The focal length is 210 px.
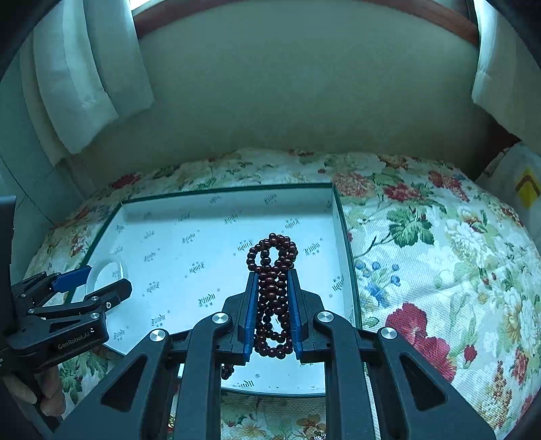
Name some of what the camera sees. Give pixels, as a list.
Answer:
- yellow-marked bag (522, 182)

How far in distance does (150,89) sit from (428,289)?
574mm

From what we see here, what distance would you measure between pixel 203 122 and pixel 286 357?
463 millimetres

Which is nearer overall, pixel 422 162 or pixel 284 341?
pixel 284 341

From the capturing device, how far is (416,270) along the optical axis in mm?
176

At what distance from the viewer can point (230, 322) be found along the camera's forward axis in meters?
0.073

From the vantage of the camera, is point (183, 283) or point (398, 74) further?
point (398, 74)

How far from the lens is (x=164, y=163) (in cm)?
45.7

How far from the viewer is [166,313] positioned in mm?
176

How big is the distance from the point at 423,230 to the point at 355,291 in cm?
14.8

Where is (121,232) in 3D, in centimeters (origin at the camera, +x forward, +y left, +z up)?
(26.9, 24.3, -0.9)

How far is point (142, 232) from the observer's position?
26.2 centimetres

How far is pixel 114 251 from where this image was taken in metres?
0.242

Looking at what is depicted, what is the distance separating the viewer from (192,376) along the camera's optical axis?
1.81 inches

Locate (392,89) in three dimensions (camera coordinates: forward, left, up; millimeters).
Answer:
(319, -259, 296)

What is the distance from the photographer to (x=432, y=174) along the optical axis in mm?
313

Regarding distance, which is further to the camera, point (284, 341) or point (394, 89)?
point (394, 89)

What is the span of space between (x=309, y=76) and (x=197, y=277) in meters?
0.406
